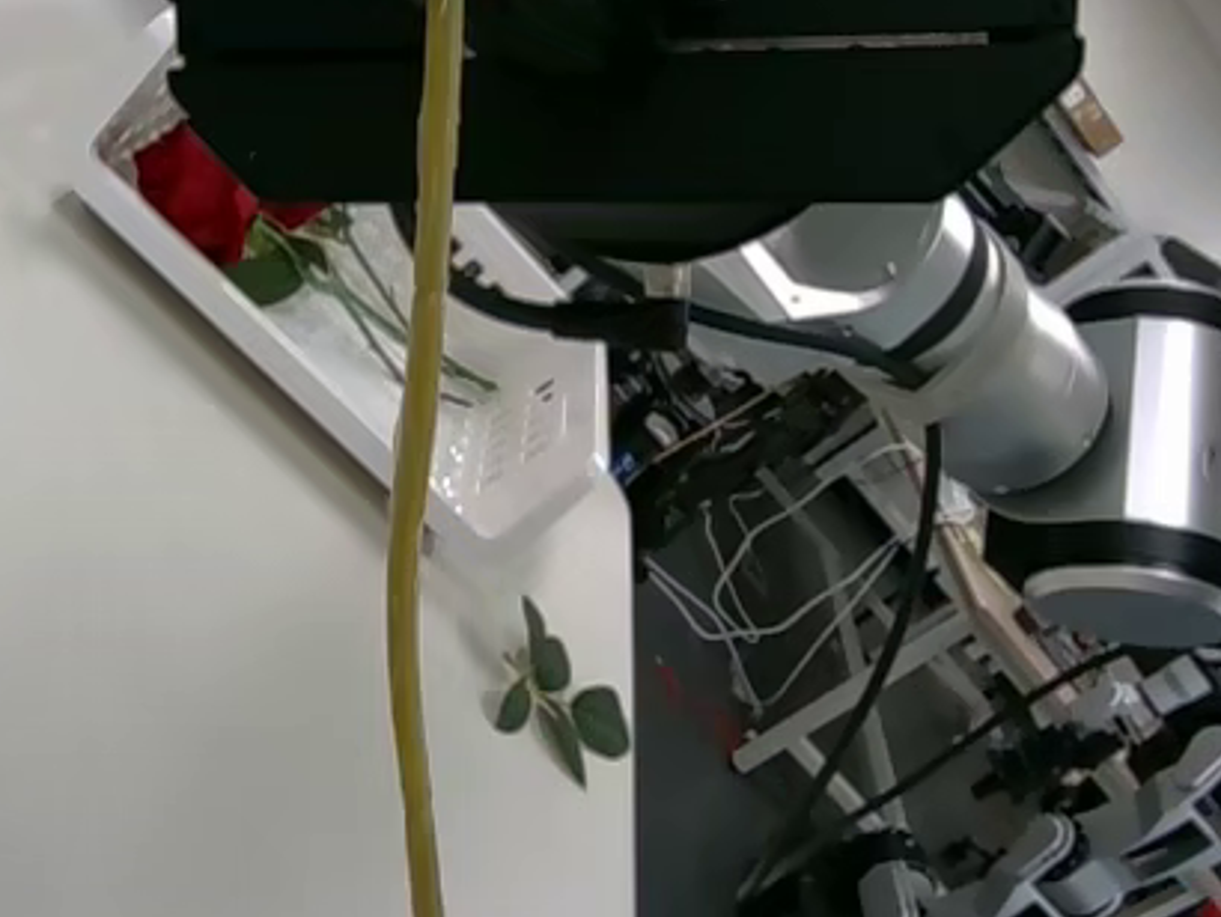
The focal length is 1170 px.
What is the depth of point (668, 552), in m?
3.375
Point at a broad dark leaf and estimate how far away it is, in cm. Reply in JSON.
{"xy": [516, 707], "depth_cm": 69.3}
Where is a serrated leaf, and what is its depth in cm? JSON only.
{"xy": [600, 719], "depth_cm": 76.3}
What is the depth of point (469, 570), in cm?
76.9
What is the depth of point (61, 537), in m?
0.493
